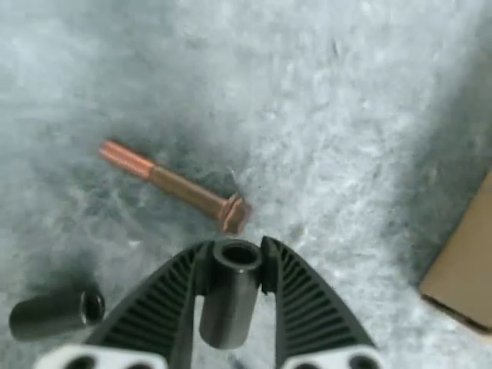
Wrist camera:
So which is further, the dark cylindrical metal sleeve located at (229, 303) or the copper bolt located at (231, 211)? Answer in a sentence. Depth comparison of the dark cylindrical metal sleeve located at (229, 303) and the copper bolt located at (231, 211): the farther is the copper bolt.
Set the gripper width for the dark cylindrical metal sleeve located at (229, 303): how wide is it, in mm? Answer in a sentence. The physical width of the dark cylindrical metal sleeve located at (229, 303) comes out to 16mm.
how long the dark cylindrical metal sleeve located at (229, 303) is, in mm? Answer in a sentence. Taking its longest dimension, the dark cylindrical metal sleeve located at (229, 303) measures about 37mm.
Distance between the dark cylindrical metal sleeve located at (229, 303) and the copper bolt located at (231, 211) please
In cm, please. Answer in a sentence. The 3D distance between the dark cylindrical metal sleeve located at (229, 303) and the copper bolt located at (231, 211) comes to 4.1cm.
